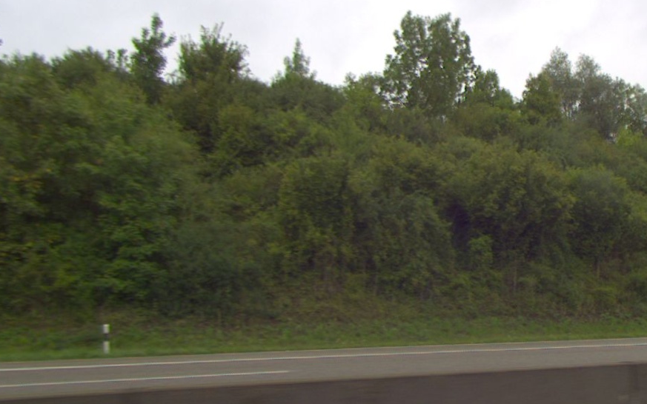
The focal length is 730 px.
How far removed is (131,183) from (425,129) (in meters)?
22.8

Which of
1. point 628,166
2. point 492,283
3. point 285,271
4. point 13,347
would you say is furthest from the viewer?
point 628,166

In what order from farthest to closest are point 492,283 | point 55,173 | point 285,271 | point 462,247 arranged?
point 462,247
point 492,283
point 285,271
point 55,173

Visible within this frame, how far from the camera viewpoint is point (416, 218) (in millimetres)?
31261

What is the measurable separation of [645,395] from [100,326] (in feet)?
74.7

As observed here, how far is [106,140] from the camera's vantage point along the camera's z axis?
1063 inches

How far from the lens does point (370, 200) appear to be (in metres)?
32.5

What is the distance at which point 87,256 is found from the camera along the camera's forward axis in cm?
2789

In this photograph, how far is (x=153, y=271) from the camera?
91.3 feet

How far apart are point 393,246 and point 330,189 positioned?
3621 millimetres

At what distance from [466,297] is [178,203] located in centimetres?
1285

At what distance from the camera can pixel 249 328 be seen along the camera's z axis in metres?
27.3

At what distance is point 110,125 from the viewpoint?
29.0 m

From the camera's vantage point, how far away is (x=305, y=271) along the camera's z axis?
101 ft

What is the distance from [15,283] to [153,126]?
10603 millimetres

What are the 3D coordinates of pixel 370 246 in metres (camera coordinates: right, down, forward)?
(2.07, 1.84, 31.99)

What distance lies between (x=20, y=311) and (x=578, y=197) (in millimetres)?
25528

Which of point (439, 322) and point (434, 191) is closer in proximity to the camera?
point (439, 322)

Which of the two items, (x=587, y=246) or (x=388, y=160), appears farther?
(x=587, y=246)

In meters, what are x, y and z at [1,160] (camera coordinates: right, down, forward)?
(-10.84, -1.27, 27.54)

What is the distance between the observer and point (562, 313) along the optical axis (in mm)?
32123

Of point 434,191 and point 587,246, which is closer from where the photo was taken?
point 434,191

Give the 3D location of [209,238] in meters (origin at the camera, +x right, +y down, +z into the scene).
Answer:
(-4.24, 1.40, 28.94)
